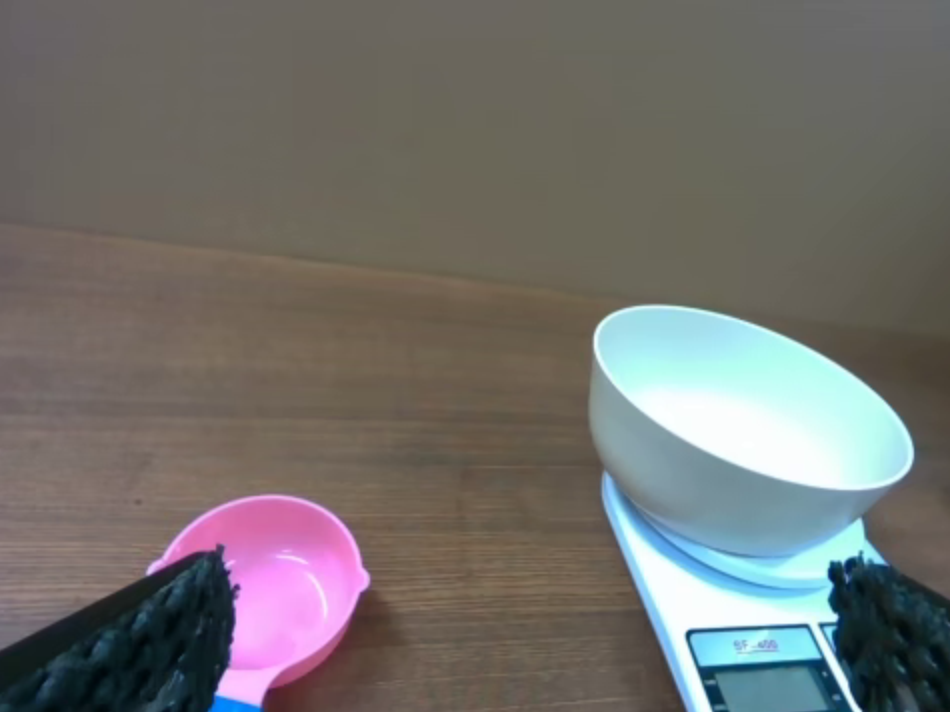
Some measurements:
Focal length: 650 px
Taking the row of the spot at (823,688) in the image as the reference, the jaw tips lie above it.
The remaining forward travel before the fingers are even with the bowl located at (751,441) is 27cm.
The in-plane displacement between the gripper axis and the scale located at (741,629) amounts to 9cm to the right and 17cm down.
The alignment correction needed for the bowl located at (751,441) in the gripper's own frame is 13cm to the right and 15cm down.
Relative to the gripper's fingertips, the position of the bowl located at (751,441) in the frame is higher.
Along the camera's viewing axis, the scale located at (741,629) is 29cm out.
